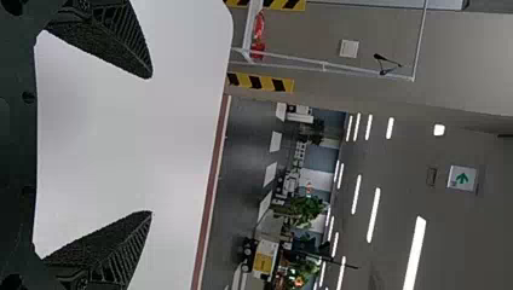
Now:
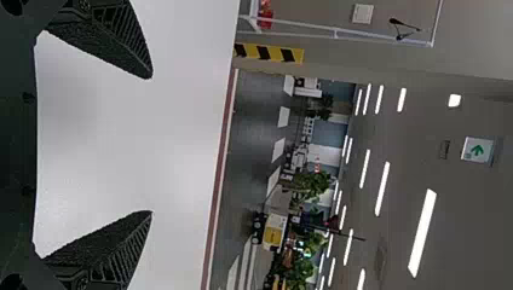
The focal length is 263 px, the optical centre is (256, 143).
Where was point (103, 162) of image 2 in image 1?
[97, 201]
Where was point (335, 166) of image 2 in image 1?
[327, 191]
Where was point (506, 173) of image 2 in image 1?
[490, 201]
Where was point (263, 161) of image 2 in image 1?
[254, 185]
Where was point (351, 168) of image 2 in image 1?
[343, 194]
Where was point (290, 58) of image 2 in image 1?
[281, 88]
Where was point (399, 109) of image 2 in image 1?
[388, 136]
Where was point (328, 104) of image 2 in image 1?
[319, 129]
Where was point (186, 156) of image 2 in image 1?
[175, 190]
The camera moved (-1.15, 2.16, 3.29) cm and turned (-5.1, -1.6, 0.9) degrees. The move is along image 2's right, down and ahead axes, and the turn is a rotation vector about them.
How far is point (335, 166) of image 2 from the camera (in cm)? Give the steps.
Match in image 1: (327, 191)
Lens distortion: small
With the camera's turn undone = (327, 191) rotated by (5.1, 1.6, -0.9) degrees = (335, 166)
Disparity in x = 335 - 335 = 0 px, too small to triangulate
Estimated depth ≈ 1091.7 cm
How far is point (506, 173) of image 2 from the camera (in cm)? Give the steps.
Match in image 1: (490, 201)
Lens distortion: small
With the camera's turn undone = (490, 201) rotated by (5.1, 1.6, -0.9) degrees = (501, 174)
Disparity in x = 501 - 506 = -5 px, too small to triangulate
Estimated depth ≈ 231.6 cm
